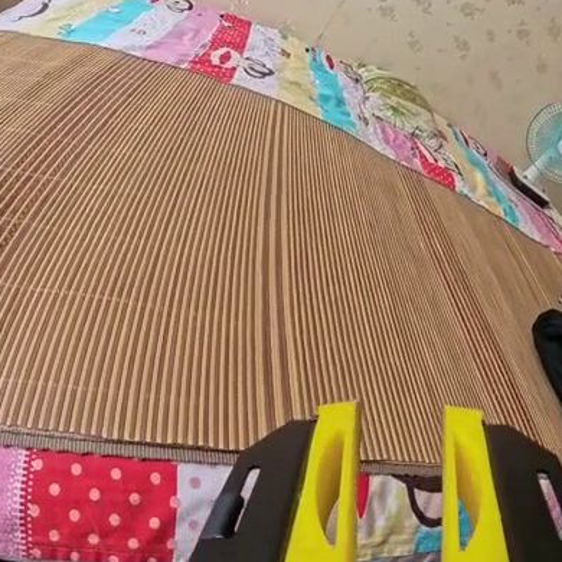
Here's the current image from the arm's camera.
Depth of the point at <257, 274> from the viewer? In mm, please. The point at <257, 274> sits 512 mm from the camera.
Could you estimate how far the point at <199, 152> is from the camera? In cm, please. From the lens, the point at <199, 152> is about 68.1 cm away.
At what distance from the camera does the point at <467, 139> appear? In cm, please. The camera is separated from the point at <467, 139> by 172.5 cm.
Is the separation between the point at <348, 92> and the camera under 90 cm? Nope.
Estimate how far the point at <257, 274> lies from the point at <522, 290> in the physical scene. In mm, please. A string stretched from the point at <522, 290> to the point at <257, 274> would measure 675 mm.
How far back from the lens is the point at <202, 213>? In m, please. From where the picture was taken, the point at <202, 213> is about 0.560 m away.
